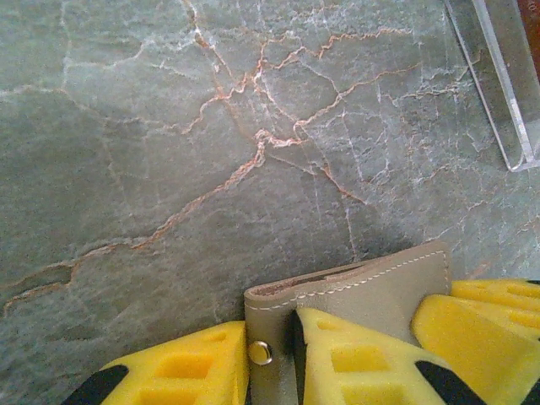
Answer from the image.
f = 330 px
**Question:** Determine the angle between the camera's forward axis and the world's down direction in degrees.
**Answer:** 32

